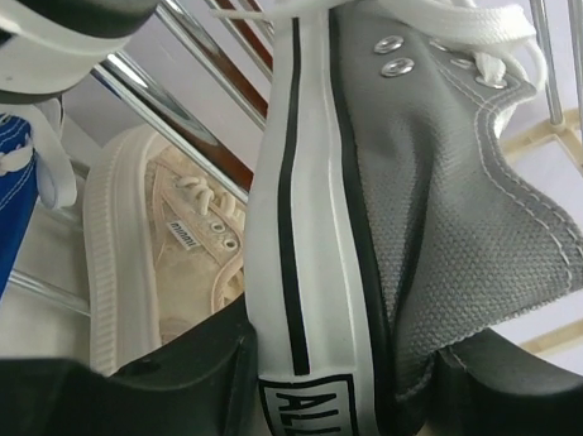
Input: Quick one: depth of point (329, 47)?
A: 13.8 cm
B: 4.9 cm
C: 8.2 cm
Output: A
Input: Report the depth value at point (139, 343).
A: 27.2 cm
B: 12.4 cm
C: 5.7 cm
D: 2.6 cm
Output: A
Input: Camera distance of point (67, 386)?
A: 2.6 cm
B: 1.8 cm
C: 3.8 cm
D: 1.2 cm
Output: C
